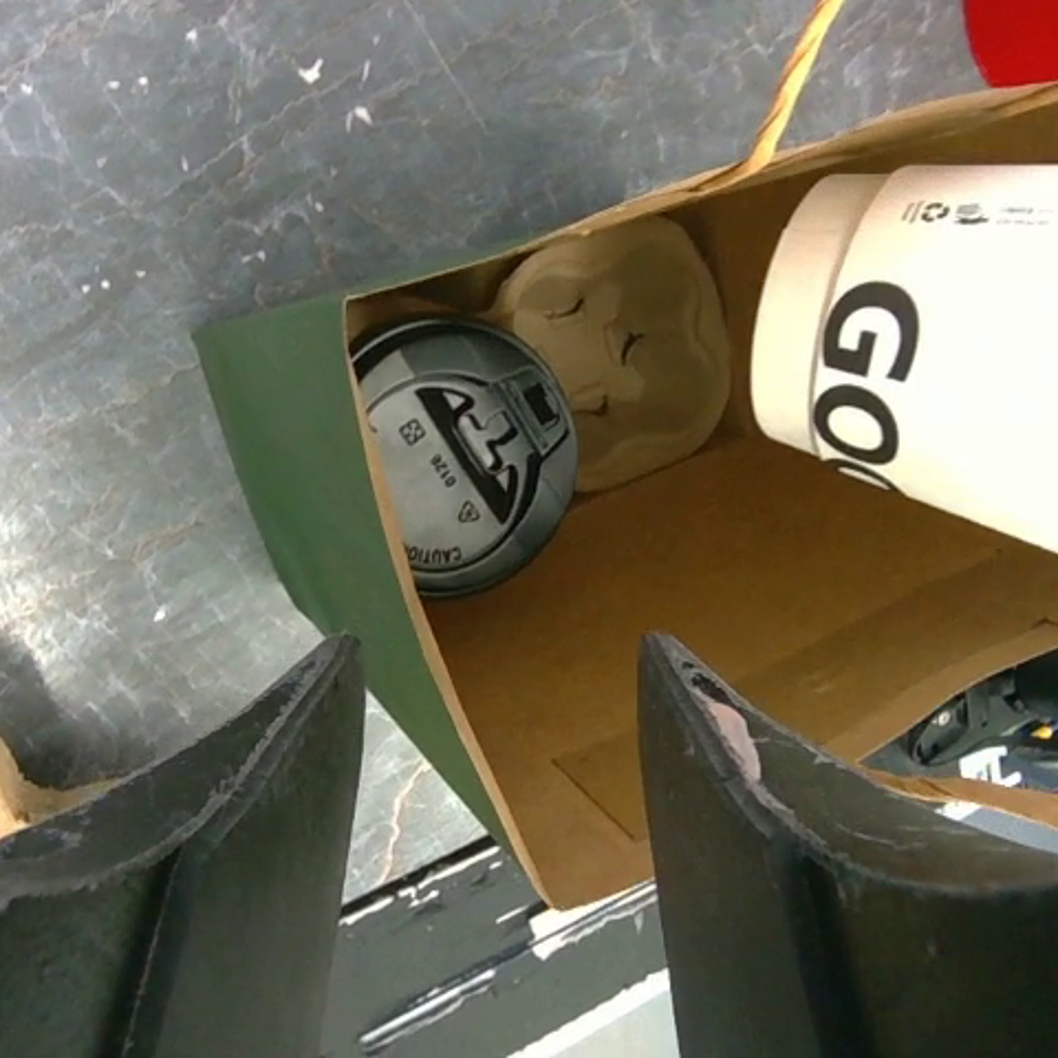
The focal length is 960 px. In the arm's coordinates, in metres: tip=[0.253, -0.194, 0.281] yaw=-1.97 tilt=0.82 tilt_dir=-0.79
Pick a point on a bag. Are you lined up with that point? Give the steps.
Bag: pixel (854, 605)
Spot straight below the gripper: (265, 504)
Error right in the picture ≈ 0.124 m
Error up in the picture ≈ -0.016 m
Picture right, in the arm's axes = (cos(yaw), sin(yaw)) = (cos(-1.97), sin(-1.97)) = (-0.389, -0.921)
Picture up, in the arm's axes = (-sin(yaw), cos(yaw)) = (0.921, -0.389)
Move = error right × picture right + error up × picture up = 0.124 × (-0.389, -0.921) + (-0.016) × (0.921, -0.389) = (-0.063, -0.108) m
Target = tip + move = (0.253, -0.194) + (-0.063, -0.108) = (0.190, -0.302) m
Length of the move = √((-0.063)² + (-0.108)²) = 0.125 m
Lined up (within 0.02 m)? 0.125 ≥ 0.02, so no
